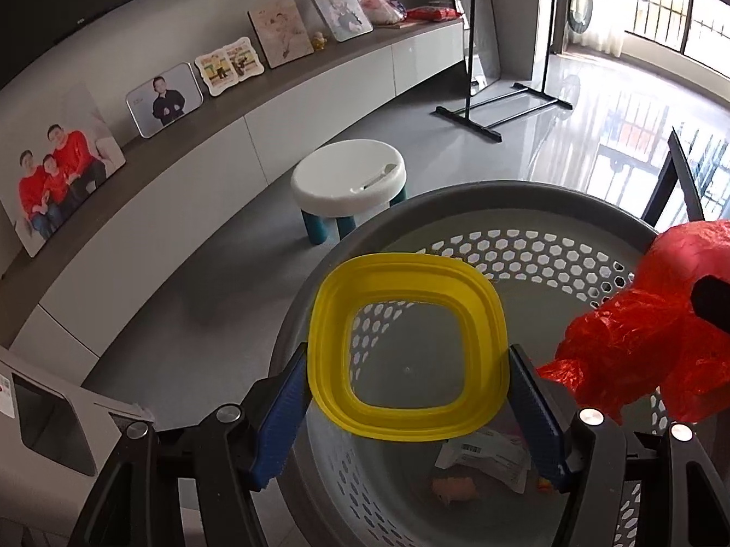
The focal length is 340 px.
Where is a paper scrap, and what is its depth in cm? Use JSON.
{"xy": [484, 460], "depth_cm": 29.8}
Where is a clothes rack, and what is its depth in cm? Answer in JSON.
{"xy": [470, 118], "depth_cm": 127.4}
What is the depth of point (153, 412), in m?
0.548
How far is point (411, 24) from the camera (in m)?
0.993
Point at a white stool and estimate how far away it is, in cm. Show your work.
Pixel: (349, 176)
Edges: (298, 204), (404, 167)
Size in pixels = √((404 − 298)² + (204 − 167)²) = 112 px
Real size ≈ 24.0 cm
Depth = focal length × real size ÷ size in pixels = 340 × 24.0 ÷ 112 = 72.9 cm
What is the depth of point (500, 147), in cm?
112.7
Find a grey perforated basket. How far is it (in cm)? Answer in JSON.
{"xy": [519, 195], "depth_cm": 22.4}
